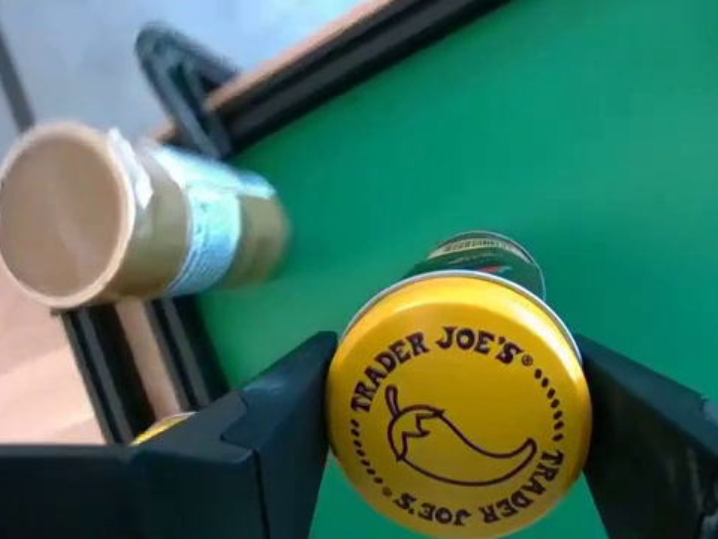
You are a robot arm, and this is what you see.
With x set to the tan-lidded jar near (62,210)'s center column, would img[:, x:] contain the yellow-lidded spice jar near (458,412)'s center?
Yes.
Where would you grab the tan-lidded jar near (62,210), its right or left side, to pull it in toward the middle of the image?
Right.
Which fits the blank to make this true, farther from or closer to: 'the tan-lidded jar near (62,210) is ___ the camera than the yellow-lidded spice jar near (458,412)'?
Farther from.
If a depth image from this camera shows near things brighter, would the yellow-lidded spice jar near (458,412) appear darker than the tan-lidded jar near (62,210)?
No.
